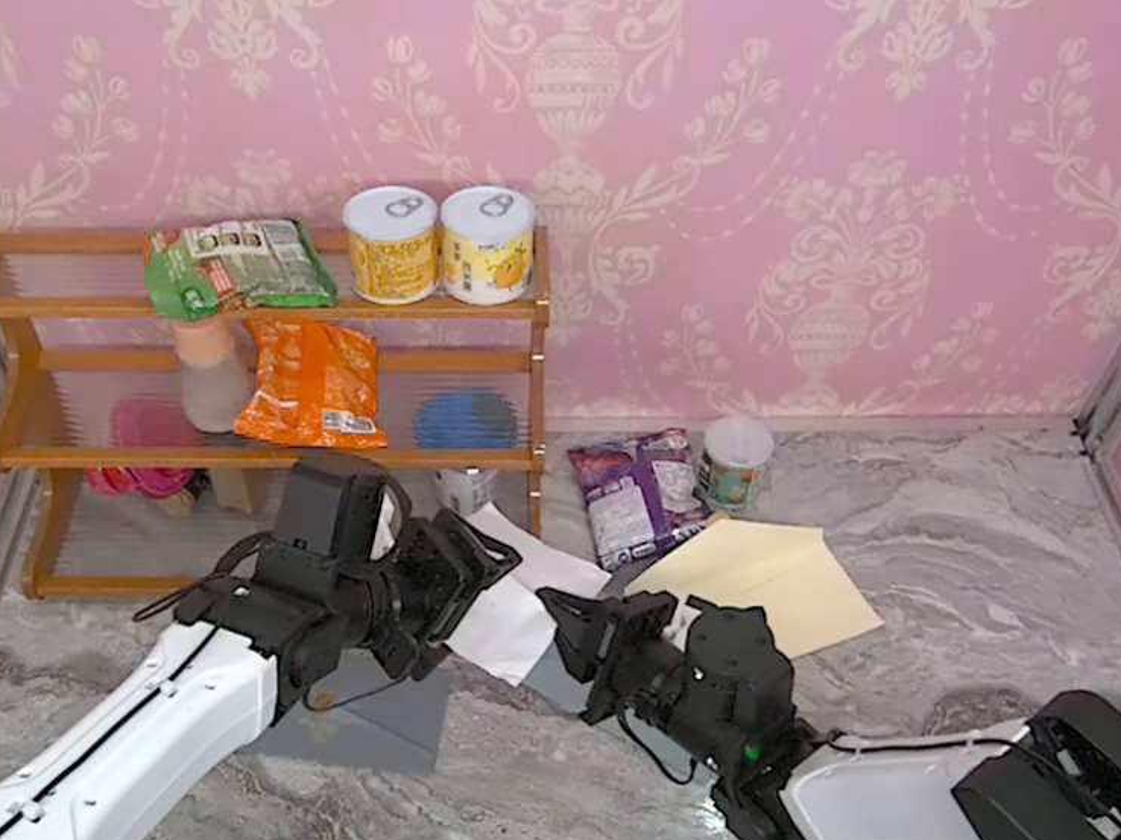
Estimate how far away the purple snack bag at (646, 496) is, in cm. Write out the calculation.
Edges: (587, 510), (704, 481)
Real span ≈ 12.6 cm
Span in the image = √((704 − 587)² + (510 − 481)²) = 121 px
Focal length ≈ 1130 px
Distance = focal length × real span ÷ span in the image = 1130 × 12.6 ÷ 121 = 117.7 cm
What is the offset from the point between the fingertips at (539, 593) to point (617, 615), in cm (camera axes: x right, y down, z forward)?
5.2, 1.1, -9.1
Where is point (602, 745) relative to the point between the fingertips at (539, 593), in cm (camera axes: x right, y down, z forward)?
5.8, 13.8, 9.3
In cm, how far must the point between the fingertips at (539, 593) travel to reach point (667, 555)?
23.0
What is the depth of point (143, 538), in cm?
113.8
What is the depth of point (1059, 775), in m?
0.564
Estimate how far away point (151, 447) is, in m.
1.058
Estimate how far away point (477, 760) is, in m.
0.978
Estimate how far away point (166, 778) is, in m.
0.534
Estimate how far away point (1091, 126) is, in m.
0.986
